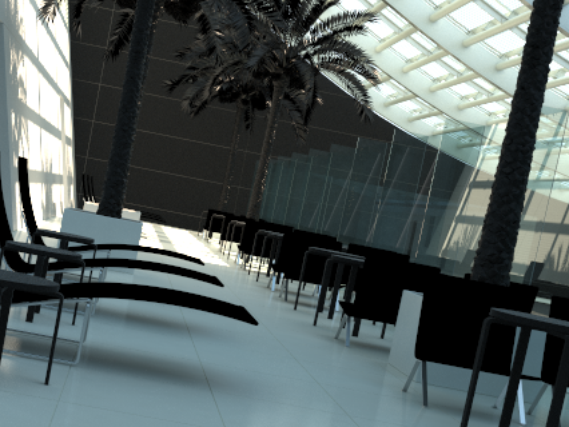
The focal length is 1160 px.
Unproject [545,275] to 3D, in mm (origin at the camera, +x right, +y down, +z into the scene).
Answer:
(2569, 630, 11745)

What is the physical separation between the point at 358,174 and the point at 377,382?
12.1m

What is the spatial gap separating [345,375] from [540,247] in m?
4.14

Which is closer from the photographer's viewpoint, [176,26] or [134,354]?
[134,354]

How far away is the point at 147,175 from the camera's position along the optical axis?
3949 centimetres

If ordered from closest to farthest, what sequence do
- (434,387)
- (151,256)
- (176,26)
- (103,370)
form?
1. (103,370)
2. (434,387)
3. (151,256)
4. (176,26)

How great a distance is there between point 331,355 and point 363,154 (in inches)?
434

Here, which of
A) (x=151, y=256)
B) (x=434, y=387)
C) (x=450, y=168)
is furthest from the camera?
(x=151, y=256)

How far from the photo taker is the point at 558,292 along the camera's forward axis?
1130 cm

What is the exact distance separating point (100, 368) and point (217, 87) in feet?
102

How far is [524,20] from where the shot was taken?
2363 centimetres

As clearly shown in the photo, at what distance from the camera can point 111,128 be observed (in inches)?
1547

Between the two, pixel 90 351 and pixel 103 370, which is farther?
pixel 90 351

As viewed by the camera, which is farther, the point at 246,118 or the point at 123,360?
the point at 246,118

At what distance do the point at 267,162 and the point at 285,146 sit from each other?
11628mm

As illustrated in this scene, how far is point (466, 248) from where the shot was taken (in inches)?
573

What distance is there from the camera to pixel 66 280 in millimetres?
11618

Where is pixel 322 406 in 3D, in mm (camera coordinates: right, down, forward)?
(228, 1155, 6928)

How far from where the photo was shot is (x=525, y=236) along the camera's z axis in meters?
12.1

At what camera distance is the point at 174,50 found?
130ft

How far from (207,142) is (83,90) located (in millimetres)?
4502

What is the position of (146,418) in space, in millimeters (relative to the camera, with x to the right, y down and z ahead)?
(-657, 975, 5453)

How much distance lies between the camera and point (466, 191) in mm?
14935
